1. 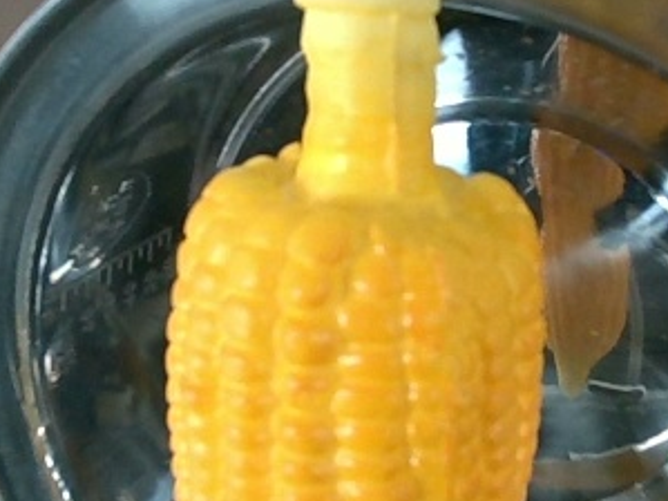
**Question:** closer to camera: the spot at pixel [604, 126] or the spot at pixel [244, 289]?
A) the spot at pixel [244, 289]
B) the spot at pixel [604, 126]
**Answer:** A) the spot at pixel [244, 289]

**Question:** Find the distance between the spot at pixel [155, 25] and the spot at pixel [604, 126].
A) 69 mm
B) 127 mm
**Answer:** B) 127 mm

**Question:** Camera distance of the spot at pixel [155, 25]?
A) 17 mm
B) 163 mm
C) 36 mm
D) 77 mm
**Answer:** B) 163 mm

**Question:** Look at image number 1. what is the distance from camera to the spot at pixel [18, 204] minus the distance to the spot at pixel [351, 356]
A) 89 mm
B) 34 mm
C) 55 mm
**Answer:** A) 89 mm

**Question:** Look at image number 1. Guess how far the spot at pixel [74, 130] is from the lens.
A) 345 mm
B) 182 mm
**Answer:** B) 182 mm

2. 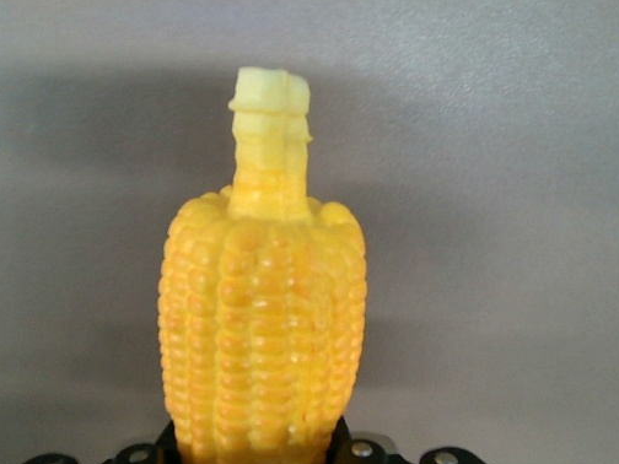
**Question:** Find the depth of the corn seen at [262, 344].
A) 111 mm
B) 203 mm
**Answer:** A) 111 mm

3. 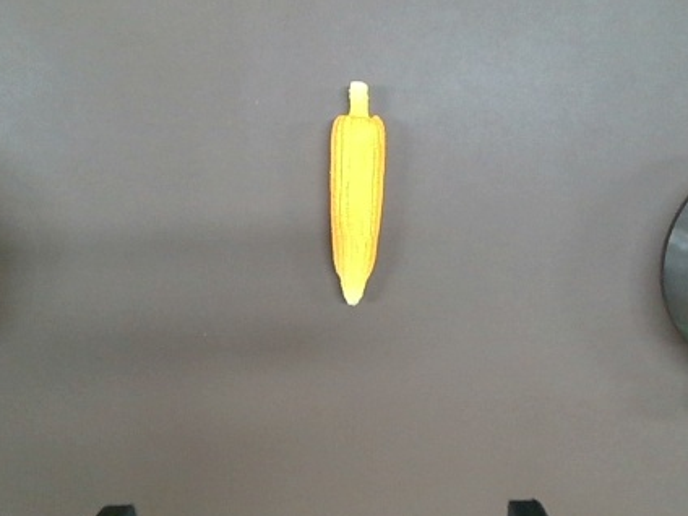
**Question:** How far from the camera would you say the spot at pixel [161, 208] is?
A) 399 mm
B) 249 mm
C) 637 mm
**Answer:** C) 637 mm

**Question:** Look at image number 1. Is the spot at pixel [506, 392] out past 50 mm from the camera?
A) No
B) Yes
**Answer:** B) Yes

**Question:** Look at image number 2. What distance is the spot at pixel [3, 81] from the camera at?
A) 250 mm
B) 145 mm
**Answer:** B) 145 mm

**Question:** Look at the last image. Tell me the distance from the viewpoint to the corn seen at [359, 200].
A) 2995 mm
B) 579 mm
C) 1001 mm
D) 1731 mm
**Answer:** B) 579 mm

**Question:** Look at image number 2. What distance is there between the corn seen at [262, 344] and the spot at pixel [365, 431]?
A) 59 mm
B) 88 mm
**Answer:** B) 88 mm

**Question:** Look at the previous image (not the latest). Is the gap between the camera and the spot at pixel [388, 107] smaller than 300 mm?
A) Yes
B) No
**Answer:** A) Yes

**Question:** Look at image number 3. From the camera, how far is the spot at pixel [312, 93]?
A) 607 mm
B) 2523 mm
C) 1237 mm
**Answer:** A) 607 mm

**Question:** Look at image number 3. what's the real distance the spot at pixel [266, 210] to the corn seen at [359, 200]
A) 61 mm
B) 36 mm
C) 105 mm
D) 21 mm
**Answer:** C) 105 mm

